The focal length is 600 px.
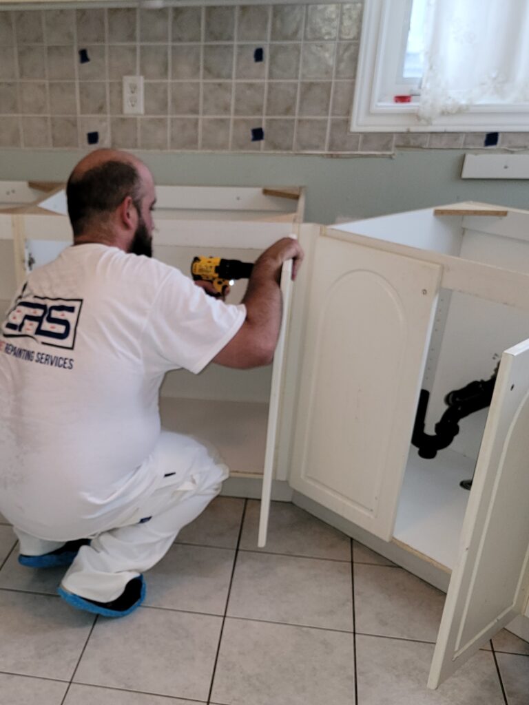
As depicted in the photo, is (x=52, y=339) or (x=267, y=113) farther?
(x=267, y=113)

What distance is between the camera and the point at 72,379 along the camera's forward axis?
1.17 metres

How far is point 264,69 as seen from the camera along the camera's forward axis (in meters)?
1.92

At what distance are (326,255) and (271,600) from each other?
0.86m

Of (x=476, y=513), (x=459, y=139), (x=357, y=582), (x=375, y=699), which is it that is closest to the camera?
(x=476, y=513)

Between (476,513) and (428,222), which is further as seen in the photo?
(428,222)

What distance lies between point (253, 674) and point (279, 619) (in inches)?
6.6

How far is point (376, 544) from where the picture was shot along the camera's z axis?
5.48 feet

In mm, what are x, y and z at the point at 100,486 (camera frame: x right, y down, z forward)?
(-338, 276, 1245)

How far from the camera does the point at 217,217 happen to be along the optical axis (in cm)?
208

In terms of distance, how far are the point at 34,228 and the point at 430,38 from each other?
1.27 metres

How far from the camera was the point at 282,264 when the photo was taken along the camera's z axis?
1356 millimetres

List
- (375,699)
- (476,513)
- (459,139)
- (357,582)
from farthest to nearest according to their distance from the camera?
1. (459,139)
2. (357,582)
3. (375,699)
4. (476,513)

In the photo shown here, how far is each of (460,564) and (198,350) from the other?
627 mm

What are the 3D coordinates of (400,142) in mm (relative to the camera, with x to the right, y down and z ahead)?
(442, -682, 1964)

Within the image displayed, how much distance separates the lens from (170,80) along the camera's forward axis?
1969 millimetres

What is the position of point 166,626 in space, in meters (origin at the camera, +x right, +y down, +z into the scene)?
(-0.23, 0.63, 1.39)

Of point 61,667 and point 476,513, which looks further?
point 61,667

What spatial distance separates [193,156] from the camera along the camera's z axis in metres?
2.05

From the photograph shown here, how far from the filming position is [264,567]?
1597 mm

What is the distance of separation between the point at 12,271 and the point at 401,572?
165cm

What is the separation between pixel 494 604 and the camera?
125 centimetres

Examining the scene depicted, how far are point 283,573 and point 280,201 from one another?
1190 millimetres
